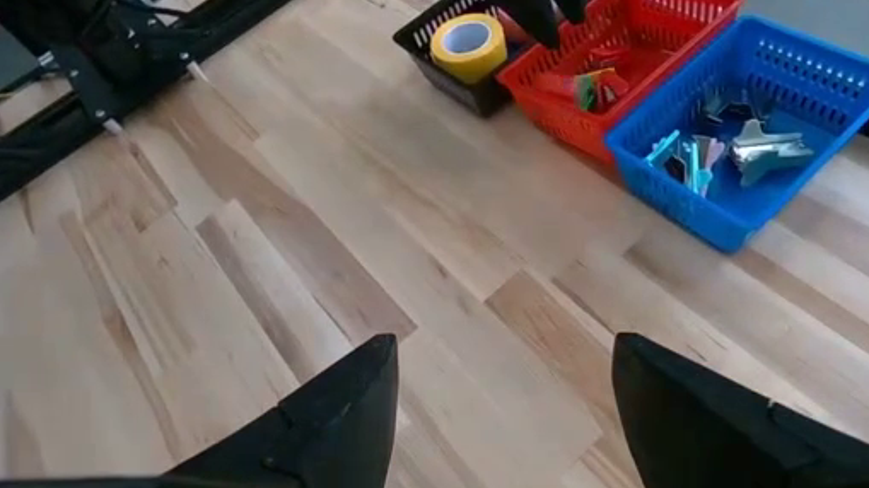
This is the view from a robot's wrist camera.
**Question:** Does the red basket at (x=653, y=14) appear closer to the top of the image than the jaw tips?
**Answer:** yes

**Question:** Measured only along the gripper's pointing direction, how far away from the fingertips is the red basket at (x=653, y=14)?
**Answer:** 39.9 centimetres

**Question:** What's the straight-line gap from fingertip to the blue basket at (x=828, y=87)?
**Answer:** 37.8 centimetres

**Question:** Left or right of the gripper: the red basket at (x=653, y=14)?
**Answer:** right

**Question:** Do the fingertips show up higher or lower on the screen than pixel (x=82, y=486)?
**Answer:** higher

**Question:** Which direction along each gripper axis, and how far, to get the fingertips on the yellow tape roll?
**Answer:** 0.5 centimetres left, 6.5 centimetres up, 41.4 centimetres forward

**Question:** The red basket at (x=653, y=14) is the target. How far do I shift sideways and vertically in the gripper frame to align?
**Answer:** 14.6 centimetres right, 8.5 centimetres up

